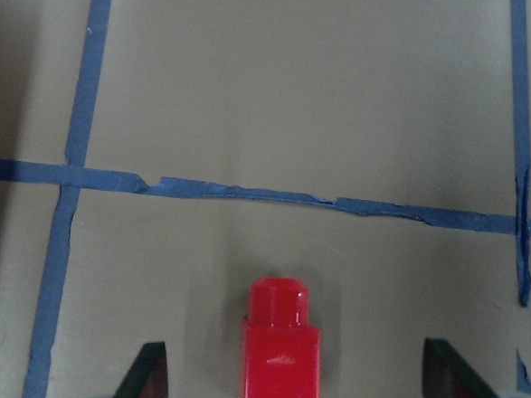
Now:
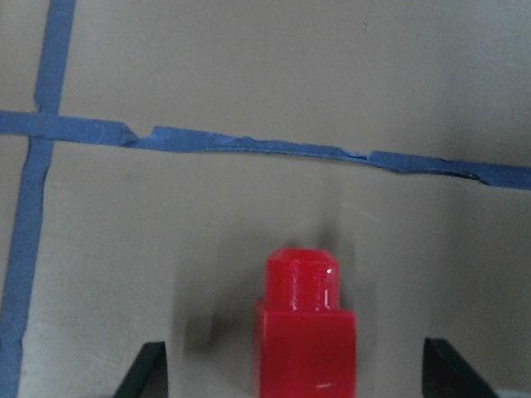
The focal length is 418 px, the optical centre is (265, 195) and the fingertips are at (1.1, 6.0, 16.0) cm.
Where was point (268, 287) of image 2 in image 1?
[251, 308]
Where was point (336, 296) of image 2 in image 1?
[305, 315]
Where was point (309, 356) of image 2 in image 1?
[284, 364]
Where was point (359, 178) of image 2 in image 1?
[326, 220]
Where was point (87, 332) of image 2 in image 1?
[104, 344]
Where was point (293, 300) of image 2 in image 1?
[271, 319]
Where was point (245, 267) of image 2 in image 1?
[233, 292]
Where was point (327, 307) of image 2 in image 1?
[298, 324]
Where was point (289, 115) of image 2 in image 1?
[271, 168]
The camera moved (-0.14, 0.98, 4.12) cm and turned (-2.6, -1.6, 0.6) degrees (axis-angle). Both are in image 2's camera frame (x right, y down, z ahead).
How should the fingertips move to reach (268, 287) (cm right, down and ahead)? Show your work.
Match in image 1: (251, 308)
Lens distortion: small
With the camera's turn undone = (251, 308) rotated by (2.6, 1.6, -0.6) degrees = (264, 288)
Parallax in x = 264 − 268 = -4 px, too small to triangulate
Depth ≈ 15.0 cm
Right of the camera = (x − centre x) × depth / focal length = (268 − 265) × 15.0 / 418 = 0.1 cm
Down from the camera = (y − centre y) × depth / focal length = (287 − 195) × 15.0 / 418 = 3.3 cm
Offset = (right, down, depth) − fingertips = (0.1, 3.3, 15.0) − (1.1, 6.0, 16.0) = (-1.0, -2.7, -1.0) cm
Between the fingers? no
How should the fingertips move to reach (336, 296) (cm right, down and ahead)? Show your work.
Match in image 1: (305, 315)
Lens distortion: small
With the camera's turn undone = (305, 315) rotated by (2.6, 1.6, -0.6) degrees = (317, 295)
Parallax in x = 317 − 336 = -19 px
Pixels from centre = 317 − 265 = 52 px
Depth = (focal length × move right − pixels from centre × move ahead) / parallax = (418 × (-0.14) − 52 × 4.12) / (-19) = (-58.52 − 214.24) / (-19) = -272.76 / (-19) = 14.4 cm
Right of the camera = (x − centre x) × depth / focal length = (336 − 265) × 14.4 / 418 = 2.4 cm
Down from the camera = (y − centre y) × depth / focal length = (296 − 195) × 14.4 / 418 = 3.5 cm
Offset = (right, down, depth) − fingertips = (2.4, 3.5, 14.4) − (1.1, 6.0, 16.0) = (1.3, -2.5, -1.6) cm
Between the fingers? no
